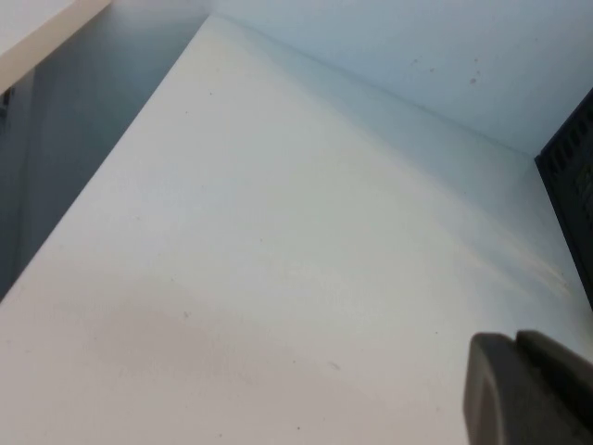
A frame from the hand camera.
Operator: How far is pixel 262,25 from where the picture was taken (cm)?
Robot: 55.6 cm.
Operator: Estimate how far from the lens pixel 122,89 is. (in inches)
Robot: 24.2 in.
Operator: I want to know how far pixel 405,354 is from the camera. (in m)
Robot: 0.324 m.
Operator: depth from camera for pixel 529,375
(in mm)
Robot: 91 mm.
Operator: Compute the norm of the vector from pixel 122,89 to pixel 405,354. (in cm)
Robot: 44.6 cm.
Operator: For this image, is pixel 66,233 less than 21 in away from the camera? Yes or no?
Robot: Yes.
